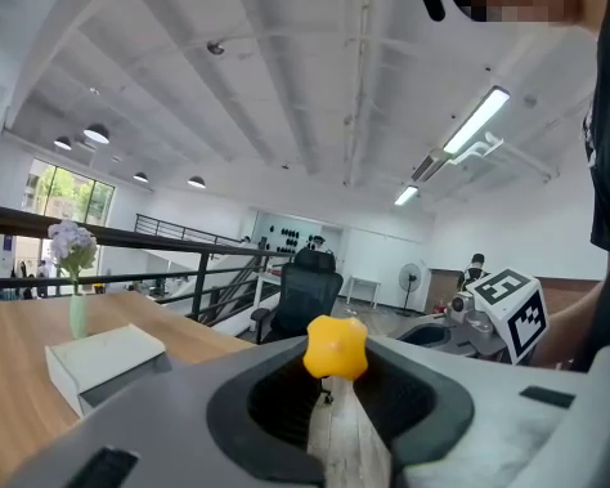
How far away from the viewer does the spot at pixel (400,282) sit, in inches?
199.2 in
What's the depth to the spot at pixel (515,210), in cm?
210.0 cm
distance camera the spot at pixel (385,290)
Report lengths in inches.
204.2 in
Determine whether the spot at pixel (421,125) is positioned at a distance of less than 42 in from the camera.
no
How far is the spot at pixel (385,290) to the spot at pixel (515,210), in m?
3.818 m
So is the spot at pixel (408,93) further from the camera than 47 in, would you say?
yes
